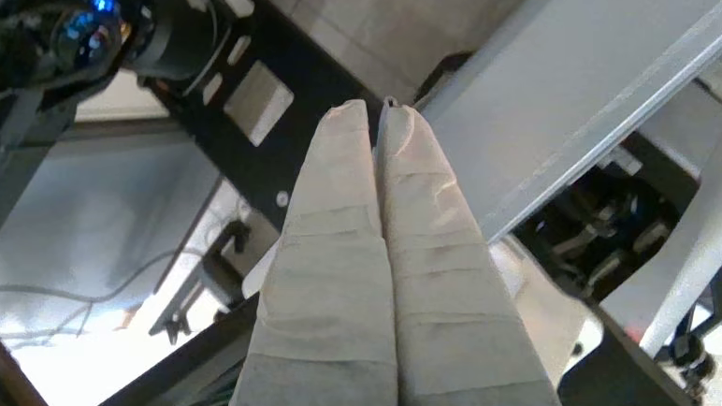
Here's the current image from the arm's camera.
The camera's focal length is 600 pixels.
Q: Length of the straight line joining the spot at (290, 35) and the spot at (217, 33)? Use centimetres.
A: 7 cm
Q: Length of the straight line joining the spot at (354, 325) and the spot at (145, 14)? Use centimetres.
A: 43 cm
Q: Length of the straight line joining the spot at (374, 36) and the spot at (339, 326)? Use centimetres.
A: 124 cm
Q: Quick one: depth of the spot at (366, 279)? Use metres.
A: 0.09 m
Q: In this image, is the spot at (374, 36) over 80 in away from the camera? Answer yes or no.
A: No
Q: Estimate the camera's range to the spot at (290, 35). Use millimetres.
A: 536 mm
